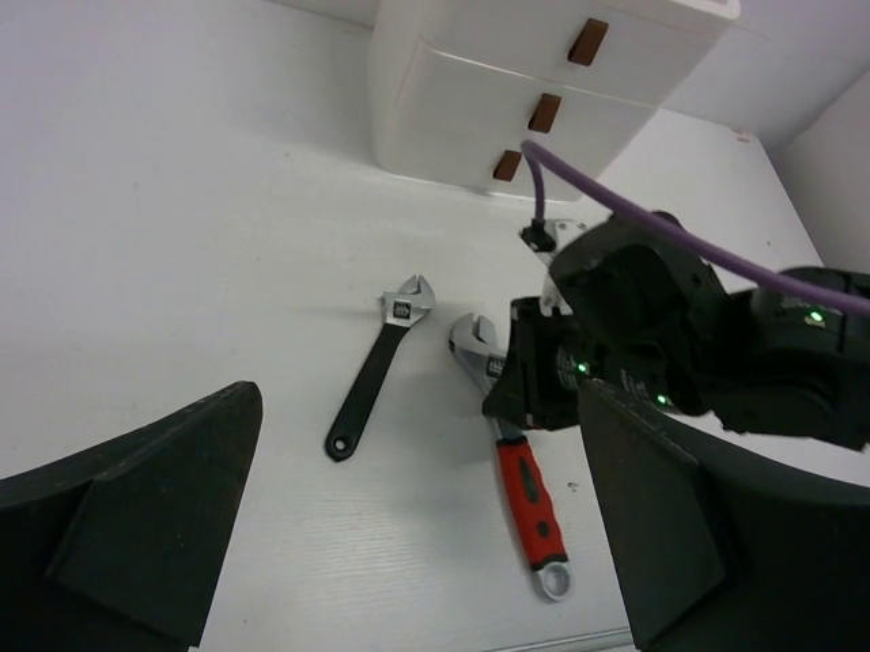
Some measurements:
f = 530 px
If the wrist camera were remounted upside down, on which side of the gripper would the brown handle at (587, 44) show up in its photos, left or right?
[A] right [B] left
[B] left

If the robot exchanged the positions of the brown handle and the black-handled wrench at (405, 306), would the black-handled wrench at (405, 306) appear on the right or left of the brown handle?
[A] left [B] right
[B] right

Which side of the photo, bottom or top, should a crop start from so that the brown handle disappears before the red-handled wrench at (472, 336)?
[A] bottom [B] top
[B] top

